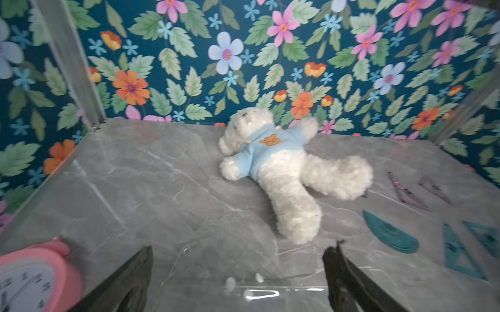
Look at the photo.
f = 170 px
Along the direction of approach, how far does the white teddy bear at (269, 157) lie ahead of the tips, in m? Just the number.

0.229

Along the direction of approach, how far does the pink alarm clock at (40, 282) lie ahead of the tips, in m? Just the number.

0.044

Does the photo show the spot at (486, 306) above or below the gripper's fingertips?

below

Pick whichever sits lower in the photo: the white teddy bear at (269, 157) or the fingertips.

the fingertips

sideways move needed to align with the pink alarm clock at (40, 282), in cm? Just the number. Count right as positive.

-21.0

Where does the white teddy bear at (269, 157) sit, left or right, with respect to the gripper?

right

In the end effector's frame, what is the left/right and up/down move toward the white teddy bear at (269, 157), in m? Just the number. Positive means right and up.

(0.052, -0.061)

